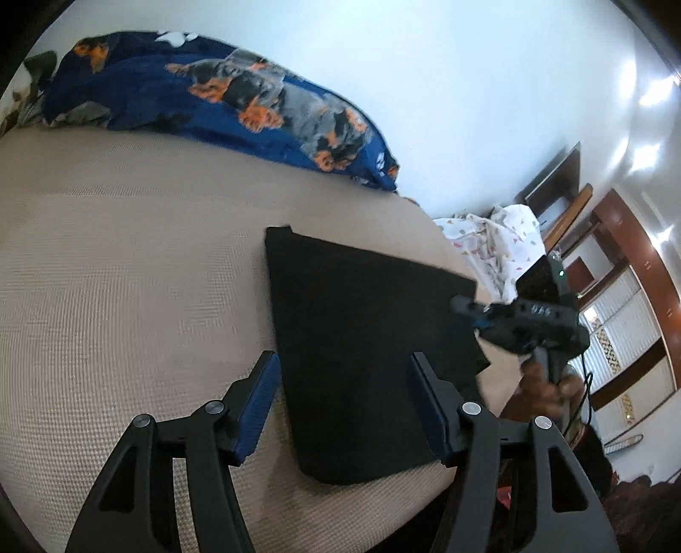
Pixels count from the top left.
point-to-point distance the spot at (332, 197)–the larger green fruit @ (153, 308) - not in the image
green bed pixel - green bed not visible
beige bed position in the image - (128, 277)
